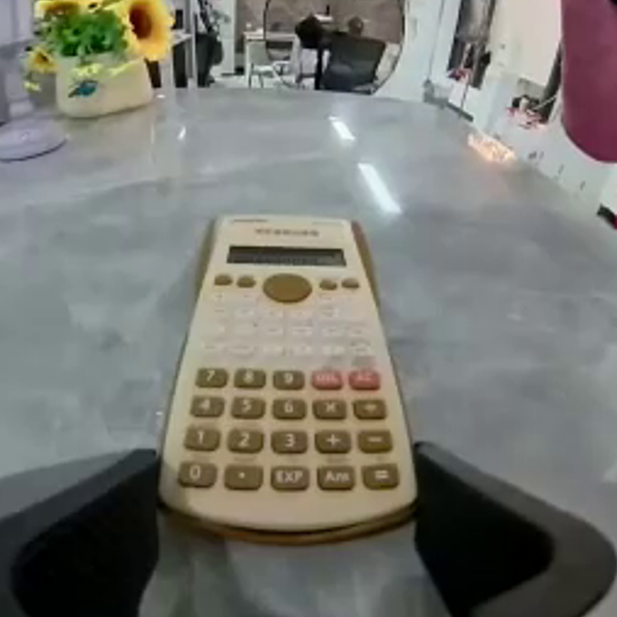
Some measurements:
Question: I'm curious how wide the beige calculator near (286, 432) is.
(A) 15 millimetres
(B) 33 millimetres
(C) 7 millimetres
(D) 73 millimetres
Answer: D

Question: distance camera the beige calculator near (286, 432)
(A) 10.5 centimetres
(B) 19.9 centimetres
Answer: A

